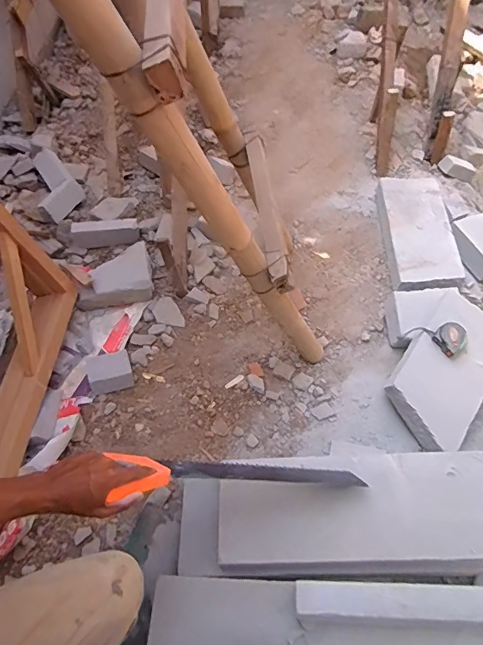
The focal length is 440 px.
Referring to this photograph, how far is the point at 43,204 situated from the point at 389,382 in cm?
128.4

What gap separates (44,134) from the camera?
74.00 inches

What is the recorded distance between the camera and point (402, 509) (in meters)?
0.910

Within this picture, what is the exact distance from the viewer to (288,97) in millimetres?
1997

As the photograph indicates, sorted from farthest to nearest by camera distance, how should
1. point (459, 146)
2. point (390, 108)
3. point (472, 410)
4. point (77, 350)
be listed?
point (459, 146)
point (390, 108)
point (77, 350)
point (472, 410)

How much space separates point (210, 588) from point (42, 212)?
1.355 m

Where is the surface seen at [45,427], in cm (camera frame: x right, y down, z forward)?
(-49.4, 26.3, 111.9)

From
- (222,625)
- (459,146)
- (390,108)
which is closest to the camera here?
(222,625)

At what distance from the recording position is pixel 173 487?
1.076 m

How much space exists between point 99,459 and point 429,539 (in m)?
0.665

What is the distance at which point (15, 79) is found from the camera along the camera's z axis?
6.134 ft

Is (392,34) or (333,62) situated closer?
(392,34)

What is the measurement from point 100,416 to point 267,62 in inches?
79.34

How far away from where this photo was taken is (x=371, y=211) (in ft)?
5.352

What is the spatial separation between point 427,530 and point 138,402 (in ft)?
2.438

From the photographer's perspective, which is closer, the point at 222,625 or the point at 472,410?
the point at 222,625

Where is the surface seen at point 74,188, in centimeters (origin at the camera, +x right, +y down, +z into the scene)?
(-60.6, -48.7, 161.5)

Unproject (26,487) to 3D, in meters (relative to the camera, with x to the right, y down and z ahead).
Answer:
(-0.264, 0.203, 0.546)

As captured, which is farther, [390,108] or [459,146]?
[459,146]

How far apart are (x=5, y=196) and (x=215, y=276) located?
0.921m

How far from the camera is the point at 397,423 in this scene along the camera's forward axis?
1.149m

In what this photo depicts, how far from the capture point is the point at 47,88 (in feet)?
6.616

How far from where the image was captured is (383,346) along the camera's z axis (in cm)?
129.4
